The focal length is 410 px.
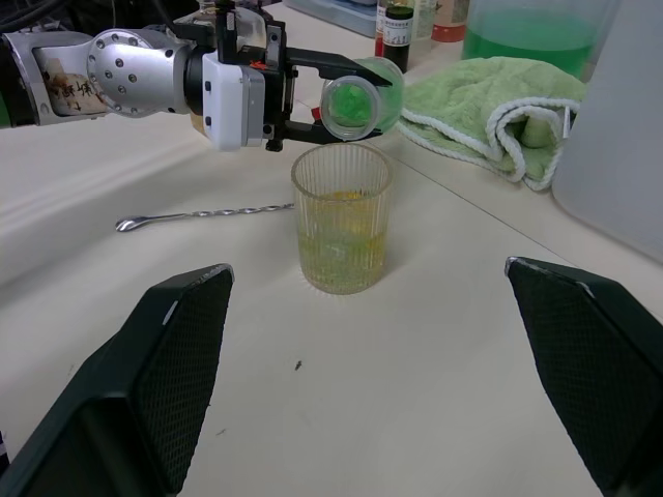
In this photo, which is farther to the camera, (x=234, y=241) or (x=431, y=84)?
(x=431, y=84)

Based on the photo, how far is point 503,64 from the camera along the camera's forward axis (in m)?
0.498

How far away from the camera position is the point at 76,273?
33.2 centimetres

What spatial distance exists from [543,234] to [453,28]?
1.531ft

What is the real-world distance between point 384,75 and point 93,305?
0.282 metres

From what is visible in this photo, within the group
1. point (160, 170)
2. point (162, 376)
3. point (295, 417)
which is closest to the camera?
point (162, 376)

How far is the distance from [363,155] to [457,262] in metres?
0.125

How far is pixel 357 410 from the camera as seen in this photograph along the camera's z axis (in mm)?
258

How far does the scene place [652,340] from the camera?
62 millimetres

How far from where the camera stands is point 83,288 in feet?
1.057

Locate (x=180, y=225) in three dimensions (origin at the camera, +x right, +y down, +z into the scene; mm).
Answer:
(-139, -20, 373)

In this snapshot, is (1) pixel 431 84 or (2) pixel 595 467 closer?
(2) pixel 595 467

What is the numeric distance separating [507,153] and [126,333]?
0.420 m

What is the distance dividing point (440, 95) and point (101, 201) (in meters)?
0.402

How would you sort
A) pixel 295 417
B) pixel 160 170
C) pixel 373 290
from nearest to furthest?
pixel 295 417 → pixel 373 290 → pixel 160 170

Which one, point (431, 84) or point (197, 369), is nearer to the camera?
point (197, 369)

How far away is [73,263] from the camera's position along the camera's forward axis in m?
0.340

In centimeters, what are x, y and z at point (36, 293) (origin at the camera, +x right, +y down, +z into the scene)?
(-23.4, 3.7, 31.9)

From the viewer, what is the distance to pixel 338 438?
24.6 cm

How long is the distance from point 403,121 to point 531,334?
43.6 centimetres

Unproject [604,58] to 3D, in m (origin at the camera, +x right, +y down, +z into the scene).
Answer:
(0.208, -0.143, 0.304)

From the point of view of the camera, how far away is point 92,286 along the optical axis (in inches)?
12.75

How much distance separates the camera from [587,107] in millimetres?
326
